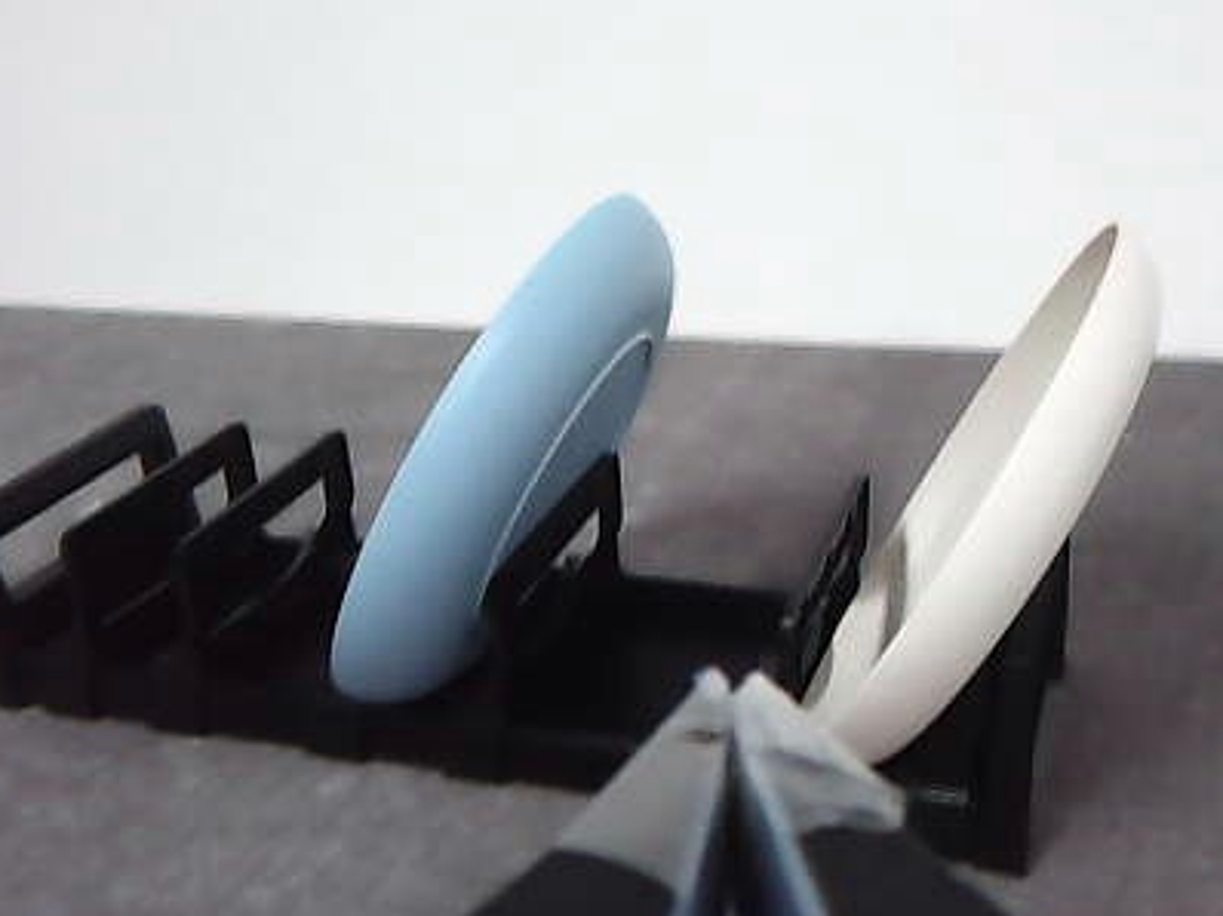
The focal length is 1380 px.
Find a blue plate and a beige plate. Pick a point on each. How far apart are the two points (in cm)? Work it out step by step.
Blue plate: at (499, 459), depth ~ 40.4 cm
Beige plate: at (1018, 490), depth ~ 35.3 cm
Gap in the image plane ~ 14.1 cm
Depth gap = 40.4 - 35.3 = 5.1 cm
Total distance = sqrt(gap in the image plane**2 + depth gap**2) = sqrt(14.1**2 + 5.1**2) = 15.0 cm
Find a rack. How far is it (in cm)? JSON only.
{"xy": [127, 567], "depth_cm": 53.8}
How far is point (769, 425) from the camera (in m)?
0.736
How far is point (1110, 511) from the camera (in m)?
0.626
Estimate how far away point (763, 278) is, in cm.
83.7
